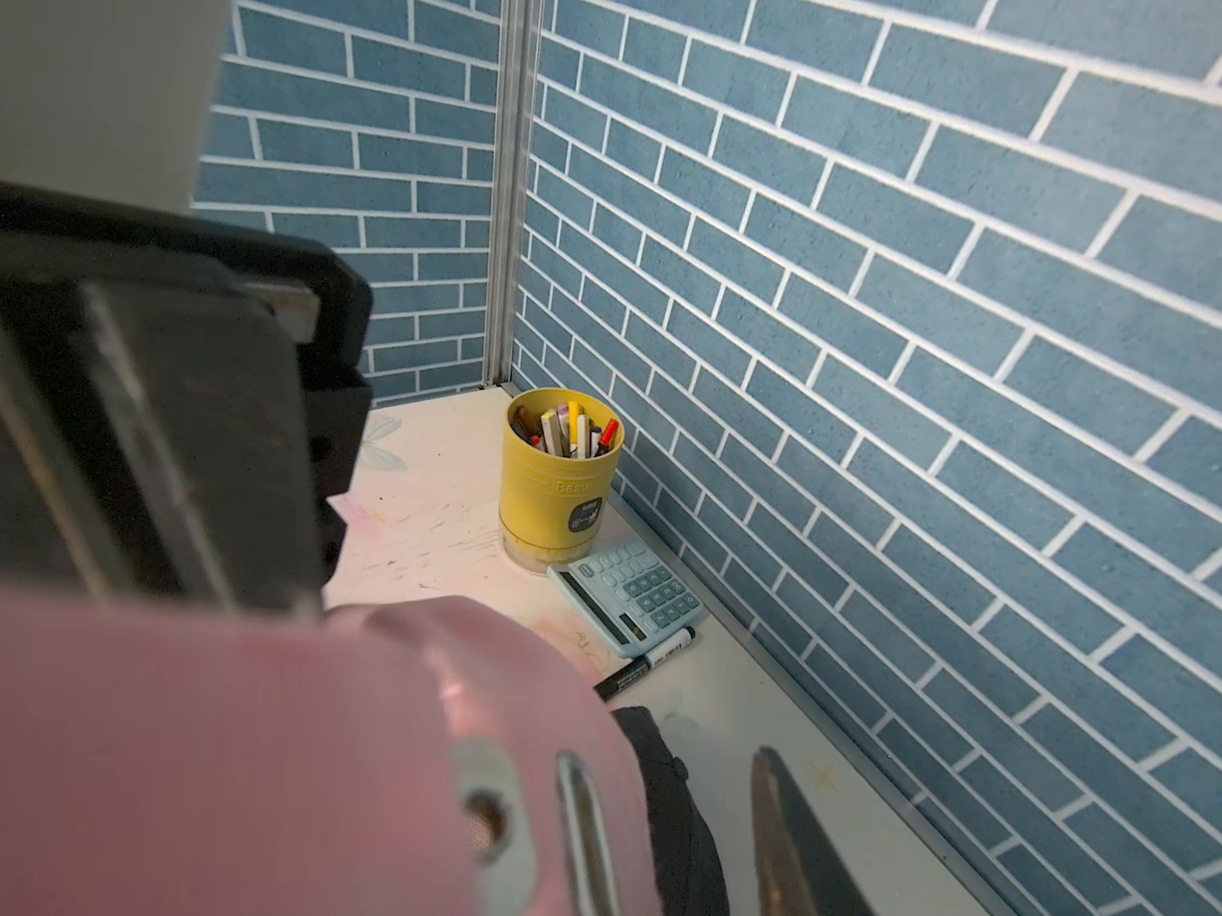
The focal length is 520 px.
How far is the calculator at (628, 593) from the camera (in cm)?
54.8
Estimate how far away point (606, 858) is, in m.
0.072
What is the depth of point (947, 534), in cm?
41.6
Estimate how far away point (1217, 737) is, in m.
0.328
